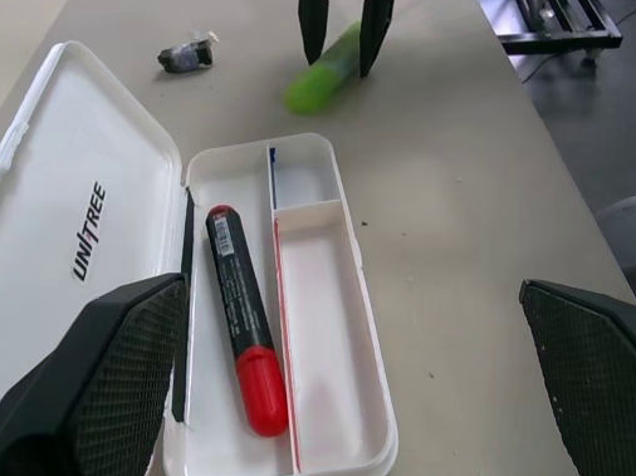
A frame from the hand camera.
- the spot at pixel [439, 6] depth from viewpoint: 41.6 cm.
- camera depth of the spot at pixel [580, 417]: 7.9 cm.
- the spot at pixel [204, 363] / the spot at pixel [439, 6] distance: 35.2 cm.
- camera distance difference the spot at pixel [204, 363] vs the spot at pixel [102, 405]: 15.3 cm.
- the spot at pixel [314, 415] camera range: 19.7 cm.
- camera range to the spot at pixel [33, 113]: 19.4 cm.
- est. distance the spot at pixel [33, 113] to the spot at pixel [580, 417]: 20.7 cm.
